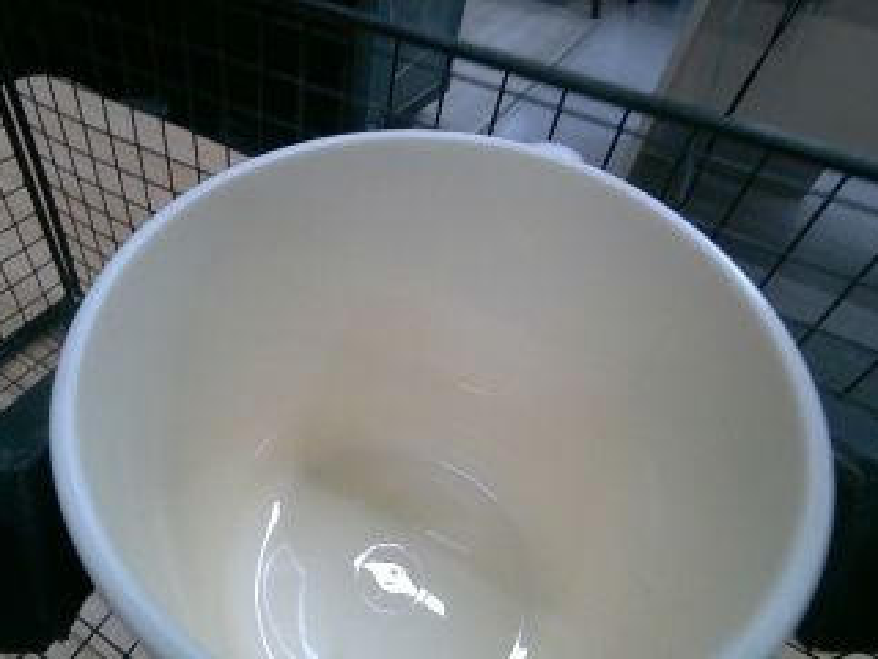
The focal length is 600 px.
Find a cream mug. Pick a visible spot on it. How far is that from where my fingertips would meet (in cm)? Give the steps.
Where the fingertips would meet: at (400, 363), depth ≈ 11.2 cm
Cream mug: at (443, 413), depth ≈ 12.4 cm
Ahead = object depth − fingertip depth = 12.4 − 11.2 = 1.2 cm
Right of the fingertips ≈ 1.0 cm
Down from the fingertips ≈ 1.1 cm
Straight-line distance = √(ahead² + right² + down²) = √(1.2² + 1.0² + 1.1²) = 1.9 cm
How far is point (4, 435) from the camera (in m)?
0.07
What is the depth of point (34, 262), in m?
0.31
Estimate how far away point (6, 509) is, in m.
0.06
